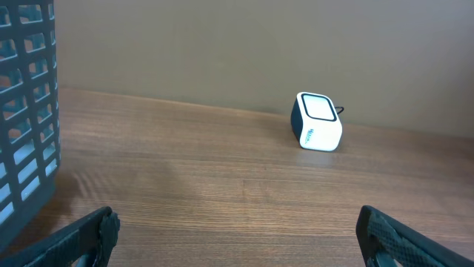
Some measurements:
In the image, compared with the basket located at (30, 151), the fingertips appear lower.
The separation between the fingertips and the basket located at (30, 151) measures 23.6 centimeters.
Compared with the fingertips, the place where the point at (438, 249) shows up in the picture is lower.
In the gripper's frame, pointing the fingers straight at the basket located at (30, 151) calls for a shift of 19.6 centimeters to the left and 4.2 centimeters down.
